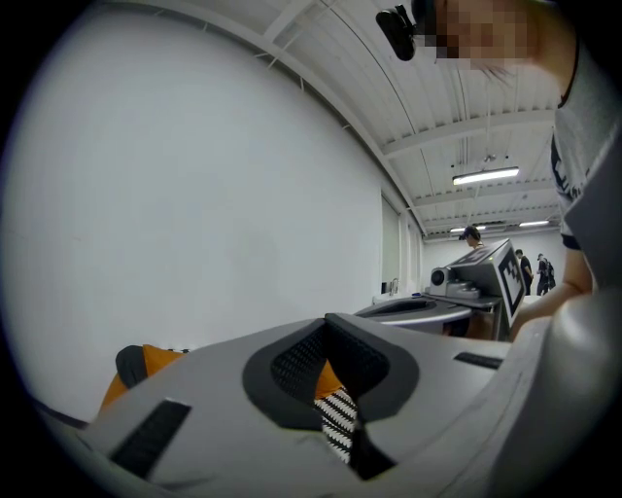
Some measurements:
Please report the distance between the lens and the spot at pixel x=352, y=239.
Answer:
Estimated at 133.2 cm.
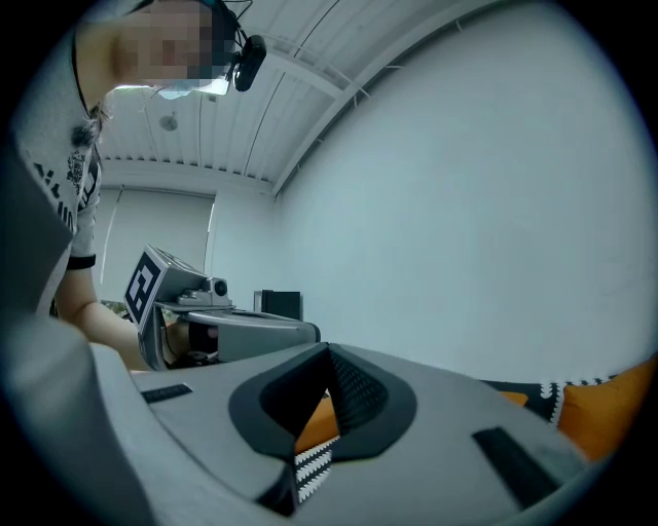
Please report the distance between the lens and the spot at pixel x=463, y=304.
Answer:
Estimated at 49.4 cm.
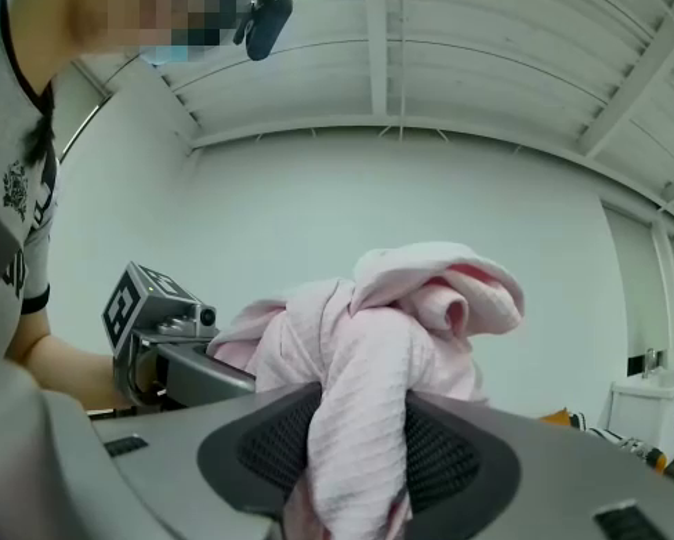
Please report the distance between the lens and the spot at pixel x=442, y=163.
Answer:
Estimated at 137.6 cm.
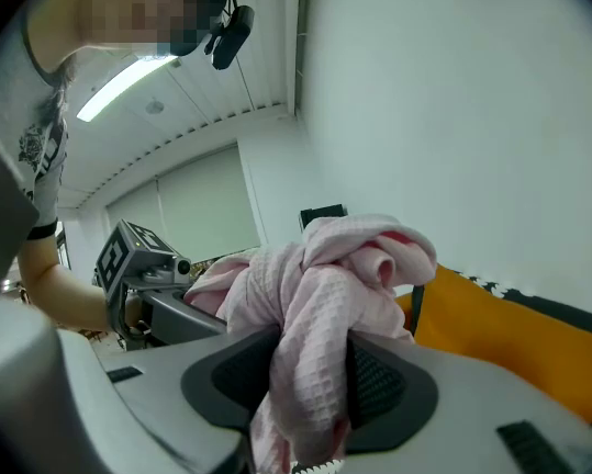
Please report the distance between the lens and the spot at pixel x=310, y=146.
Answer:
Estimated at 227.8 cm.
